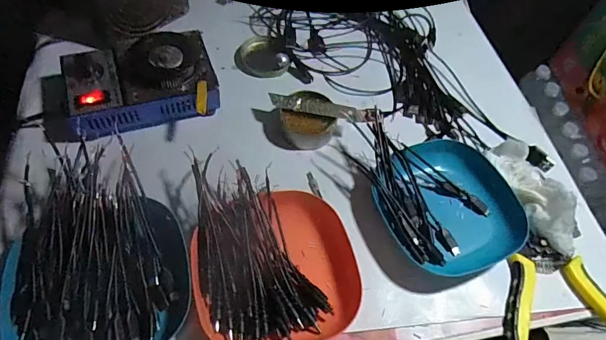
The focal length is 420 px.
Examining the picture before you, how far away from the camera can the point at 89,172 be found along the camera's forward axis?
370 mm

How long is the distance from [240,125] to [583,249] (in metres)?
0.388

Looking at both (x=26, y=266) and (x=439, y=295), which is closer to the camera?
(x=26, y=266)

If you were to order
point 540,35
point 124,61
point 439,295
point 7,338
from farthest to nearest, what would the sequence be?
point 540,35 → point 124,61 → point 439,295 → point 7,338

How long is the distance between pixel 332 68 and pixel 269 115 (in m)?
0.111

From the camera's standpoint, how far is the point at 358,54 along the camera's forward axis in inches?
21.57

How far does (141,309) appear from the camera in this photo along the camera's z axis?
34.2 cm

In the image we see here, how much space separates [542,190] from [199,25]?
44.9 cm

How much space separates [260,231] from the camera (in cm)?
38.1

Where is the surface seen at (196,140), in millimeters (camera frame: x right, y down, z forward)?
(-115, -32, 449)

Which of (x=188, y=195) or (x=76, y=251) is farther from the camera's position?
(x=188, y=195)

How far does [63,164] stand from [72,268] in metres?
0.091

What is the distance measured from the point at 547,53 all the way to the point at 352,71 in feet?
2.346

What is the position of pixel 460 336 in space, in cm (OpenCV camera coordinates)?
(14.1, 14.9, 37.2)

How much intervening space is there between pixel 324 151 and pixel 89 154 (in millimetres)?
232

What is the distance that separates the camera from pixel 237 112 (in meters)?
0.481

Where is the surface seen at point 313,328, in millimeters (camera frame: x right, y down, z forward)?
(8, 134, 349)

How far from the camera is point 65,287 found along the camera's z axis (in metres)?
0.331

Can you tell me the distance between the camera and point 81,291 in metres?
0.335

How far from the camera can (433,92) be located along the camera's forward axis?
0.514 meters

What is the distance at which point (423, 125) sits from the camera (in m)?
0.495

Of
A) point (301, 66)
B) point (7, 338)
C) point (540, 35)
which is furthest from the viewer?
point (540, 35)
